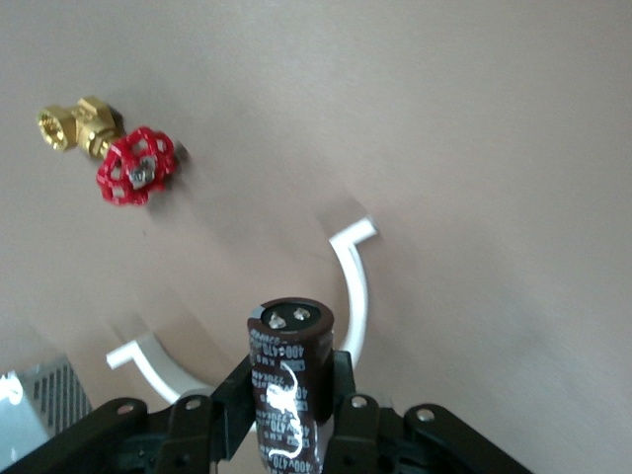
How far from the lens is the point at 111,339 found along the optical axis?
280 mm

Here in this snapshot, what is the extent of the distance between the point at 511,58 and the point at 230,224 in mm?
194

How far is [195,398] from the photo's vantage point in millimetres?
120

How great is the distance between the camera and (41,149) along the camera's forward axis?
0.264 metres

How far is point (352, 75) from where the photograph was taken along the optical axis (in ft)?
0.747

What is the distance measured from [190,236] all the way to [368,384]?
0.513ft

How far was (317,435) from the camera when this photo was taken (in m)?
0.138

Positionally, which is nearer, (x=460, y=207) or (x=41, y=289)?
(x=460, y=207)

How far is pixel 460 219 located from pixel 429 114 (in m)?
0.066

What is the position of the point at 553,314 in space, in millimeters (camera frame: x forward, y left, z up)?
(233, -144, -45)

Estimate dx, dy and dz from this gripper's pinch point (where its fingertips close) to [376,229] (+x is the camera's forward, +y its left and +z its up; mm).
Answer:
(75, -46, 70)

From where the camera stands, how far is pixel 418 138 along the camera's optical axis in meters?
0.228

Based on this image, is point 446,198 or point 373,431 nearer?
point 373,431

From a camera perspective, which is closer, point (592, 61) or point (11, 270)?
point (592, 61)

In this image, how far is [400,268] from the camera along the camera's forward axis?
0.792ft

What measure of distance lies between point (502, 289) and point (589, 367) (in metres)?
0.073

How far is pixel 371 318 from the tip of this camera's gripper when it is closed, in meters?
0.097

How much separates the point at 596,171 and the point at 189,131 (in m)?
0.247

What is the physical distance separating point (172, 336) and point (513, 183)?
0.809 ft

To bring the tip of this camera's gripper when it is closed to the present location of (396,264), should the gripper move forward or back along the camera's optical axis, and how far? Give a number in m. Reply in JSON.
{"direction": "forward", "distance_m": 0.077}

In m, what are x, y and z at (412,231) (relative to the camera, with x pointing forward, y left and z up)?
(0.237, -0.058, 0.006)

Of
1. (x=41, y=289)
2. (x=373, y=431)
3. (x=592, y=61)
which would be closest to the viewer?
(x=373, y=431)

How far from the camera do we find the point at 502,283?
0.234 m

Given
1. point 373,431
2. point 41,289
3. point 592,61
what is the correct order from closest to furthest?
point 373,431 → point 592,61 → point 41,289

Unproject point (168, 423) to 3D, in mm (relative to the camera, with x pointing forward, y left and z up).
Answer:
(108, 43, -52)

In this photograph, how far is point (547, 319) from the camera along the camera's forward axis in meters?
0.234

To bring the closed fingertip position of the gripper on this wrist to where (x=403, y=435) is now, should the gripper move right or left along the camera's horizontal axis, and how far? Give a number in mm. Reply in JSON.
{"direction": "right", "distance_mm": 34}
